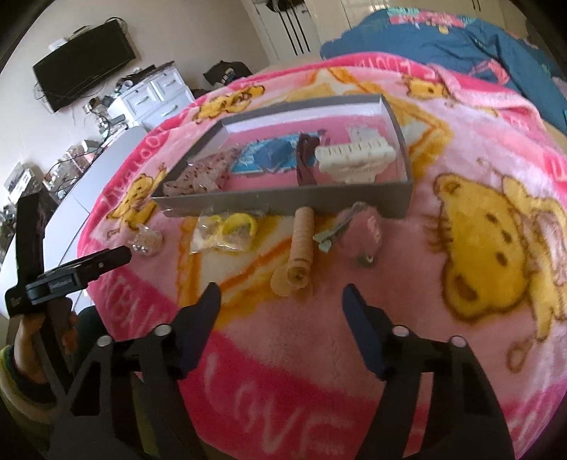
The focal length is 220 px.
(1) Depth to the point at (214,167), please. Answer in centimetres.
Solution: 26.7 cm
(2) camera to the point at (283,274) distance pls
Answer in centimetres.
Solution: 16.0 cm
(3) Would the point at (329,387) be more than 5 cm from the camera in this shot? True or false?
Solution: true
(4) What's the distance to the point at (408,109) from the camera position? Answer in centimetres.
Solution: 27.6 cm
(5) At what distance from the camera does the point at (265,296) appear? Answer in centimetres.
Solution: 16.3 cm
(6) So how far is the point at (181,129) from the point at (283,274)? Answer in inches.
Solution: 22.0 in
